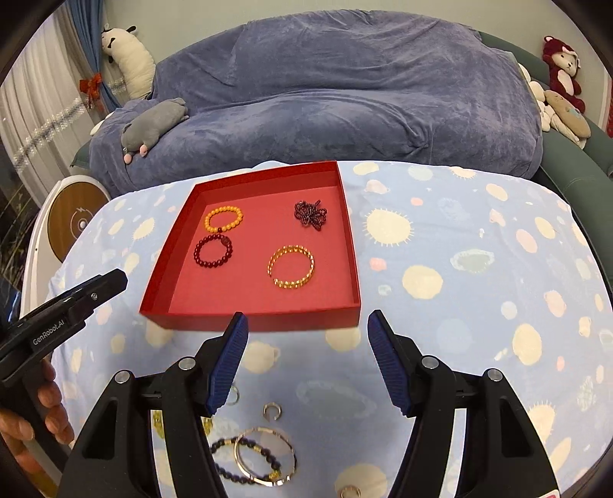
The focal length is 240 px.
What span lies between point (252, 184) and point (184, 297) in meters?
0.203

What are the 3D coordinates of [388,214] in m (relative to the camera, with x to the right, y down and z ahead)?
(0.113, -0.060, 0.315)

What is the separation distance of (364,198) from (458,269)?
0.169 m

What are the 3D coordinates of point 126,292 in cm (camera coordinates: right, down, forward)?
(-29.4, 5.5, 29.9)

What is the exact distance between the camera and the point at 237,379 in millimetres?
209

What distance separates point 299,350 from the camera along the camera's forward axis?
221 millimetres

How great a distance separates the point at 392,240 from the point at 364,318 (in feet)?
0.369

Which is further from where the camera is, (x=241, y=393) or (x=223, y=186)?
(x=223, y=186)

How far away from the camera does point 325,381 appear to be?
0.198 m

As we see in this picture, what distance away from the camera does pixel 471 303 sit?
21.6cm

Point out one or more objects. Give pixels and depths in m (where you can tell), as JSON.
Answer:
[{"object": "red tray", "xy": [169, 264], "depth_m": 0.280}, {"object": "gold bangle", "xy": [311, 264]}, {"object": "thin gold hoop", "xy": [245, 437]}, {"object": "orange bead bracelet", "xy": [208, 222]}, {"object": "dark red bead bracelet", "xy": [197, 253]}]

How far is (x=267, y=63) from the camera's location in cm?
88.7

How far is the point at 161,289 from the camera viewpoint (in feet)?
0.855

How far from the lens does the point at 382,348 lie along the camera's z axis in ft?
0.309

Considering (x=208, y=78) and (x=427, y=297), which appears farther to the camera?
(x=208, y=78)

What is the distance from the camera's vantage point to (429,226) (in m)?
0.292

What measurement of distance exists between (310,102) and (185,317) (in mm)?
901

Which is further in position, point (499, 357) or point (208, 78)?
point (208, 78)
